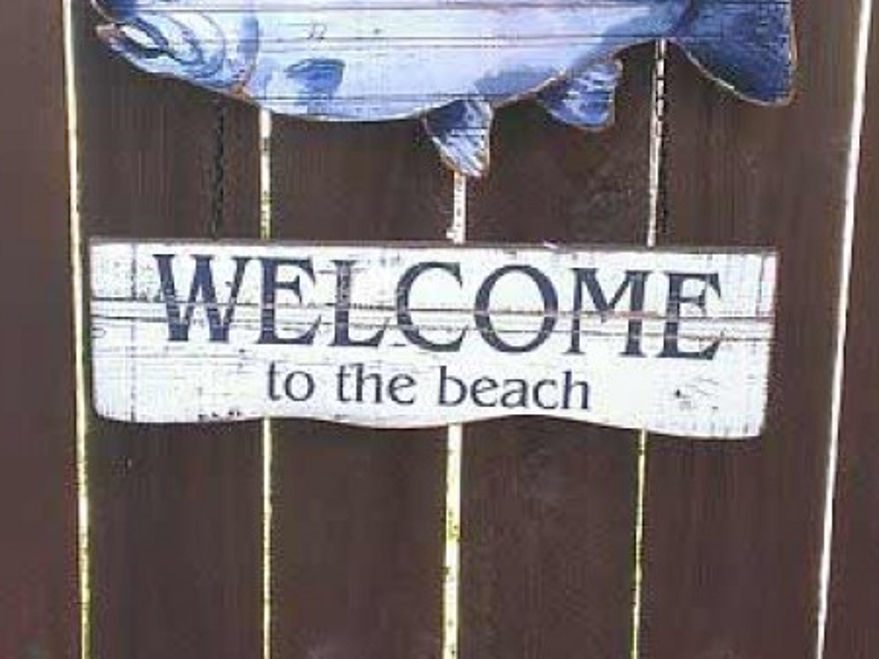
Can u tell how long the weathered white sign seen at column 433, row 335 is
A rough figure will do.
About 0.4 m
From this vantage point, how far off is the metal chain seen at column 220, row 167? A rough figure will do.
About 1.3 m
